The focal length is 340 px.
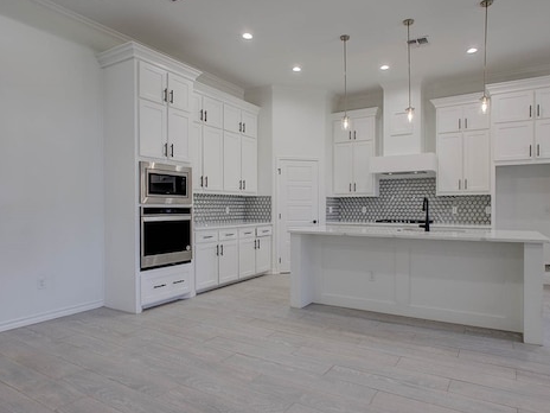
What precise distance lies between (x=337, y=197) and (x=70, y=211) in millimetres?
4299

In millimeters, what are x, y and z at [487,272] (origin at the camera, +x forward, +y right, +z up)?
(3043, 2003, -619)

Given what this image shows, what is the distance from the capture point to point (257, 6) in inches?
145

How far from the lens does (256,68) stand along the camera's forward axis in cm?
533

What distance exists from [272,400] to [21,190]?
10.3ft

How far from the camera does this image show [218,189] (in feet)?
17.5

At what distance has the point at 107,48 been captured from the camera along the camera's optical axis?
4.24 m

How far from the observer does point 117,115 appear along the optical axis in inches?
159

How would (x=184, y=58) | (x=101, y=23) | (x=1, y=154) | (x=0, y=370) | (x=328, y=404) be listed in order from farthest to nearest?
(x=184, y=58) > (x=101, y=23) > (x=1, y=154) > (x=0, y=370) > (x=328, y=404)

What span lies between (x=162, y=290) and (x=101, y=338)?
1.00m

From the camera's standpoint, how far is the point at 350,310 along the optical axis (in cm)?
377

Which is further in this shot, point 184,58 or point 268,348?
point 184,58

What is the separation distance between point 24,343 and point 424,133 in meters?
5.90

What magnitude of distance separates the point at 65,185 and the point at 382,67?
4.45 m

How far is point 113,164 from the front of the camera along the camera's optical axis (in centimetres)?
407

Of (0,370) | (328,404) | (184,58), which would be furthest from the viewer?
(184,58)

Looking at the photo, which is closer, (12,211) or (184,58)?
(12,211)

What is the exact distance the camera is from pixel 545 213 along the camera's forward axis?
4808mm

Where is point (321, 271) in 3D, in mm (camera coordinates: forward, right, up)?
(4031, 572, -773)

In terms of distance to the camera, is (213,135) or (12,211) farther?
(213,135)

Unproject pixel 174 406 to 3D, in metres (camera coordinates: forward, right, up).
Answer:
(2.04, -0.58, -1.17)

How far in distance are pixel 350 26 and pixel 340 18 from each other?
22 cm

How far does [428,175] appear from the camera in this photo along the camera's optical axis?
5.53 meters
